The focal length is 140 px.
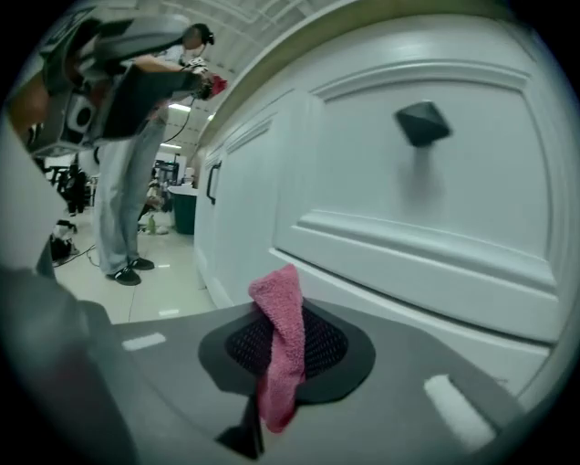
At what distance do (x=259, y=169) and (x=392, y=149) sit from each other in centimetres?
17.0

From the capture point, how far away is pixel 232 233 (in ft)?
0.856

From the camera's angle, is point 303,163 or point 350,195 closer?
point 350,195

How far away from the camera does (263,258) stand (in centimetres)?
18.1

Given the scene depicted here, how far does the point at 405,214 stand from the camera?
0.251 ft

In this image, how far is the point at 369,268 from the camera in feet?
0.292

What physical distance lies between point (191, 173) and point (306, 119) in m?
3.992

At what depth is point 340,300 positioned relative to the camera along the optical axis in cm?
10.1

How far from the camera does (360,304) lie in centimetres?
9.0

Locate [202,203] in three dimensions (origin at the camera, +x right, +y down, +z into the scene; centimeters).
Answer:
(-34.0, -11.3, 47.9)

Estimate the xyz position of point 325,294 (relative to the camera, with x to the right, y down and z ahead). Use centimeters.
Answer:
(3.0, 5.4, 11.1)

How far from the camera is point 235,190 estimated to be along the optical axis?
253mm

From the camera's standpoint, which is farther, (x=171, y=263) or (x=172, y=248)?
(x=172, y=248)

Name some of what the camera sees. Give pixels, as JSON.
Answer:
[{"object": "pink cloth", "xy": [282, 338]}]

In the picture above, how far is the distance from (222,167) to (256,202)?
0.717ft

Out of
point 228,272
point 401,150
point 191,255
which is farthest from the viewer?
point 191,255

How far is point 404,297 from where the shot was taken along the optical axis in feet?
0.232

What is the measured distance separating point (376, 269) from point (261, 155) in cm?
20.6
